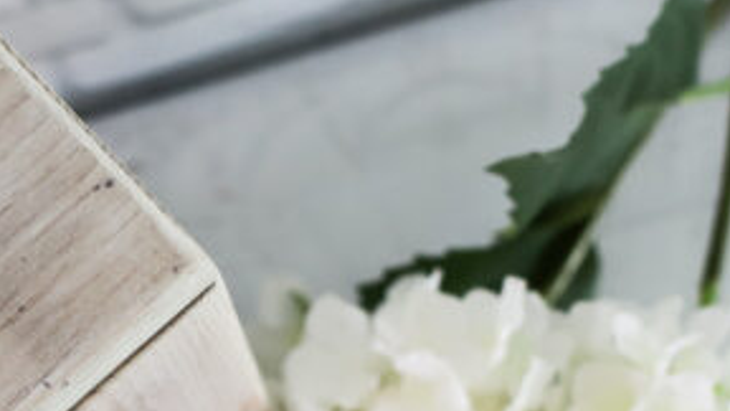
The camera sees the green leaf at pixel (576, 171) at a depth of 71 cm.
